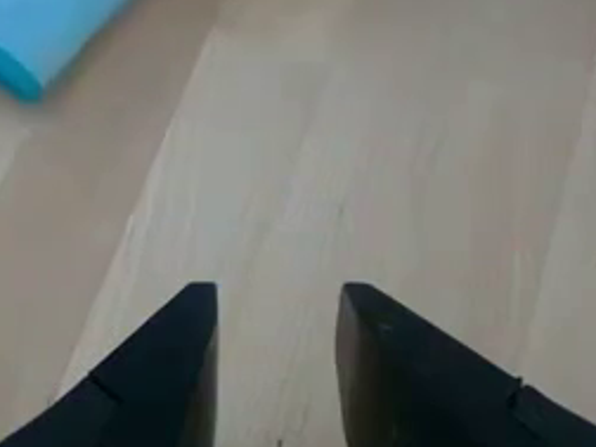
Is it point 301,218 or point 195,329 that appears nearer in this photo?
point 195,329

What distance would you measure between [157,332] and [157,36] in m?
0.216

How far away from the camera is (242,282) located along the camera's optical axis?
0.260 meters

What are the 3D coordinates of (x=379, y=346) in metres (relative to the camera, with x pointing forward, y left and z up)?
(0.086, -0.009, -0.013)

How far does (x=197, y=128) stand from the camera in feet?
0.896

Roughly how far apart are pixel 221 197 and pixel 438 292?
0.081 meters

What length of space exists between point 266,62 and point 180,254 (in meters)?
0.079

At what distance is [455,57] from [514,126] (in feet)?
0.110

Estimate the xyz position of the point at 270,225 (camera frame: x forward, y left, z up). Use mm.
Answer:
(267, 10, -1)

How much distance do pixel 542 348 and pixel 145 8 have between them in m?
0.186

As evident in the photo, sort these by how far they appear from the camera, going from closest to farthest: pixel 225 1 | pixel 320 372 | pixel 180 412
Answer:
pixel 180 412 → pixel 320 372 → pixel 225 1

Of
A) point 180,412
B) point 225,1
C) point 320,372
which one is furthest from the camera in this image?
point 225,1

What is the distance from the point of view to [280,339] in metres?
0.257

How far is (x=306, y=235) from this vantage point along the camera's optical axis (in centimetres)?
26.7

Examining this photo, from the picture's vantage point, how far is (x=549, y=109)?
0.954ft

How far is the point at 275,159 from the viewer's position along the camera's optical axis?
0.897 feet

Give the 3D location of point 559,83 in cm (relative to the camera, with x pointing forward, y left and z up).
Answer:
(29.4, -9.6, 5.2)

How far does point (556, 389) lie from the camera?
0.263 metres

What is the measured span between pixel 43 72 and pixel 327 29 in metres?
0.107

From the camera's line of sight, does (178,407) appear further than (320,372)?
No

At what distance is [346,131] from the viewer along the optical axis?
280mm

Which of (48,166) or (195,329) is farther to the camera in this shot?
(48,166)

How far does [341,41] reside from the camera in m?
0.289
